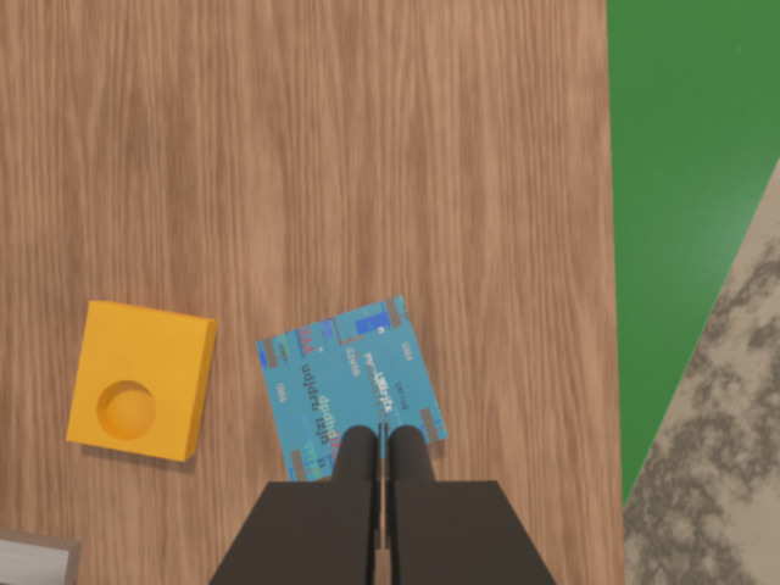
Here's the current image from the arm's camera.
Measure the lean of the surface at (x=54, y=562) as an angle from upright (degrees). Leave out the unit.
90
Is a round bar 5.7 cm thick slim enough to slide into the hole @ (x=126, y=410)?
No.
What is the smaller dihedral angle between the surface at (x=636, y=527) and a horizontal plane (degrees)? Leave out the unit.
90
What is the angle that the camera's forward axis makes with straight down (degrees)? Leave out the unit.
1
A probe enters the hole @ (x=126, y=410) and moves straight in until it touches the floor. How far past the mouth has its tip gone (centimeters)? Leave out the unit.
0.7
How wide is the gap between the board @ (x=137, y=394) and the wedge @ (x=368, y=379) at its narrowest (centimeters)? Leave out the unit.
2.1
